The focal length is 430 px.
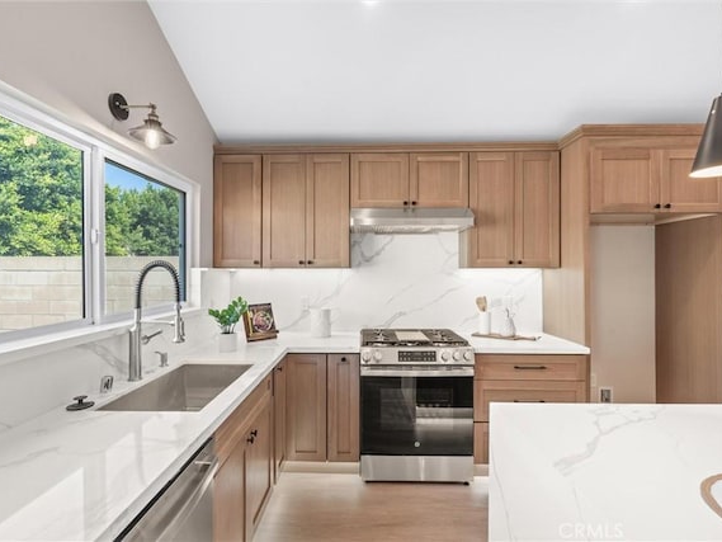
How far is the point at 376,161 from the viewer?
3335 millimetres

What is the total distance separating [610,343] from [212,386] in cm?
311

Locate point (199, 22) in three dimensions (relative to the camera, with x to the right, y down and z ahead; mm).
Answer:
(-953, -1469, 2530)

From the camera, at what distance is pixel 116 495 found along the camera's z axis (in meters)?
0.97

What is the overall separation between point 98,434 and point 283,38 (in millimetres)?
2369

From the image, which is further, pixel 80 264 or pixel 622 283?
pixel 622 283

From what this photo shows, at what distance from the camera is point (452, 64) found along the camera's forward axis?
111 inches

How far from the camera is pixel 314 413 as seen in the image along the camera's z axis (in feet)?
9.89

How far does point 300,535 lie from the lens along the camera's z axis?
7.76ft

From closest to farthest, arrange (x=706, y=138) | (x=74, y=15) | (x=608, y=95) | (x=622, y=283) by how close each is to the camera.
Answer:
(x=706, y=138)
(x=74, y=15)
(x=608, y=95)
(x=622, y=283)

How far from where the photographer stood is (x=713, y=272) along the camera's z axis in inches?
117

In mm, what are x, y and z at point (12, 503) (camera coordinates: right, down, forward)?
(-771, 513, 936)

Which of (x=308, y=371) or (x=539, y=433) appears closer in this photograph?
(x=539, y=433)

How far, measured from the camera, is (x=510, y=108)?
3099 millimetres

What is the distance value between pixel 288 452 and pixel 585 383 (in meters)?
2.08

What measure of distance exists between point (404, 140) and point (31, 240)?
252 centimetres

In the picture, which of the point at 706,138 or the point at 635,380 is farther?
the point at 635,380

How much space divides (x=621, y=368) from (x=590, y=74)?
2303mm

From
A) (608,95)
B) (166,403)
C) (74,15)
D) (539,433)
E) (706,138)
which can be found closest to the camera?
(539,433)

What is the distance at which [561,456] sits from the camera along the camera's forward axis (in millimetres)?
1083

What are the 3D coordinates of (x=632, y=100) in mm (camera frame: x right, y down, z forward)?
(1860, -1167, 3006)

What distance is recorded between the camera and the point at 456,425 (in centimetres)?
290

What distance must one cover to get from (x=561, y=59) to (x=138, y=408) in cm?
312
